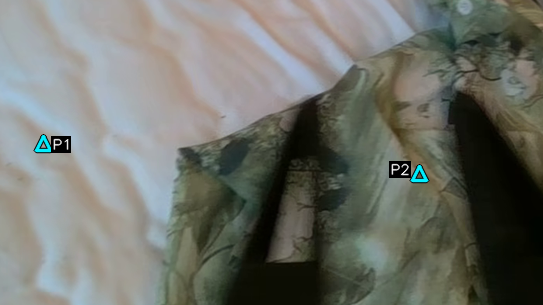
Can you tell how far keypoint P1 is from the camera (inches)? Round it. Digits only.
13
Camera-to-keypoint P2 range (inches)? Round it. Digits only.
13
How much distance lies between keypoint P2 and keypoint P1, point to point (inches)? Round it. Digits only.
9
